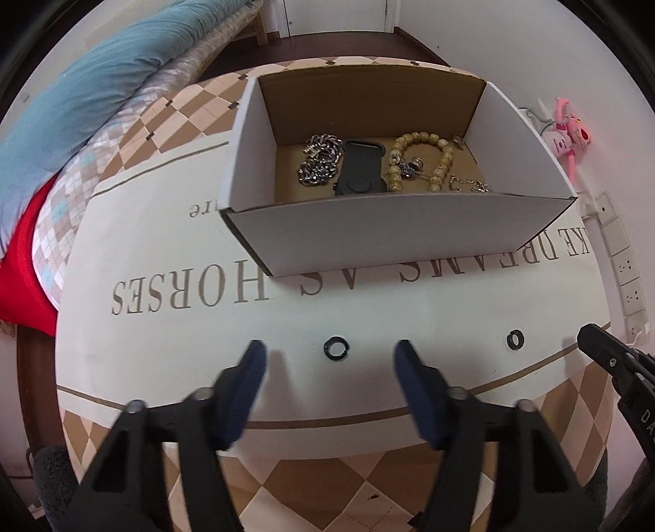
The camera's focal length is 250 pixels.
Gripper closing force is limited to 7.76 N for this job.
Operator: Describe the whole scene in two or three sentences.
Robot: An open white box holding a silver chain, a black object and a beaded bracelet sits on a table with a cream covering and a brown diamond-patterned border. Two small black rings lie on the table in front of the box, and black gripper fingers reach in from the bottom. Behind the table are blue and red fabrics on the left and a white wall with a pink toy-like object and a power strip on the right.
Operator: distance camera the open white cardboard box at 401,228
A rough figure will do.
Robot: 11 cm
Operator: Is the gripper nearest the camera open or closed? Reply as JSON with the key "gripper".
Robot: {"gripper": "open"}
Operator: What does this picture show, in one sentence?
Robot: A black gripper is poised over a table with two small black rings and an open white box of jewelry-like items.
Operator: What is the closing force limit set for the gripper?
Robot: The closing force limit is 7.76 N.
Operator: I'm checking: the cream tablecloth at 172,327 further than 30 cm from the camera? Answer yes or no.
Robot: no
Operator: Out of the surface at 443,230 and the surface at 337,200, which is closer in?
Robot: the surface at 337,200
